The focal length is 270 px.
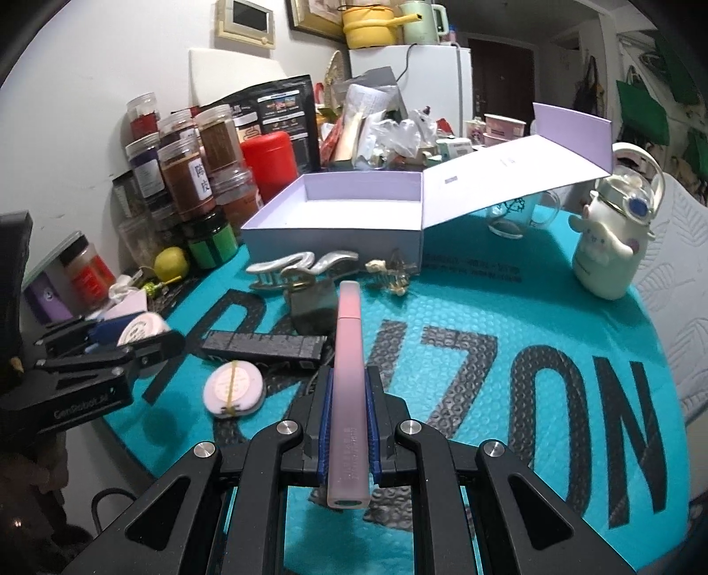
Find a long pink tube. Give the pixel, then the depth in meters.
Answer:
(349,376), 0.108 meters

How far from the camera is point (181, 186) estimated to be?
0.30 m

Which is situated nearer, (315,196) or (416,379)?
(416,379)

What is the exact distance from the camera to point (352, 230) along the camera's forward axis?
285 millimetres

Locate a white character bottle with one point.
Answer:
[613, 247]

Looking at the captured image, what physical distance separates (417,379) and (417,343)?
38 millimetres

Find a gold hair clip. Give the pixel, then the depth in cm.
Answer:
[391,277], 26.9 cm

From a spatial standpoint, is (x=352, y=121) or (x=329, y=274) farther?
(x=352, y=121)

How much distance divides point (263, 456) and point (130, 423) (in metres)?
0.24

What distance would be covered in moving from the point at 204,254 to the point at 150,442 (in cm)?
26.8

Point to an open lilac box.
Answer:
[336,212]

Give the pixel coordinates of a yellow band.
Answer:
(233,391)

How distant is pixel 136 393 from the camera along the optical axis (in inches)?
8.21

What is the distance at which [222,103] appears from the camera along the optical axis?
1.325 feet

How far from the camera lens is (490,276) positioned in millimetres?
289

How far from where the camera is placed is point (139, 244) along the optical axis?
1.158 feet

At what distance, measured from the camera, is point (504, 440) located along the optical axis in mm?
154

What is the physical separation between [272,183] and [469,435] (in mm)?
453

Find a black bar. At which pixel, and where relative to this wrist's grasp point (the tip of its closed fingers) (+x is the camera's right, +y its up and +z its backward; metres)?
(263, 345), offset (-0.075, -0.001, -0.095)

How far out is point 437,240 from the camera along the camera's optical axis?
35.6cm

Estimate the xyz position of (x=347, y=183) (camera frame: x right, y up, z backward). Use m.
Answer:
(-0.003, 0.217, -0.468)

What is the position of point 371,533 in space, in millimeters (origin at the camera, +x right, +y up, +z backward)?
(14, -142, -122)

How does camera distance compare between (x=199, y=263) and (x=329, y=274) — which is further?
(x=199, y=263)
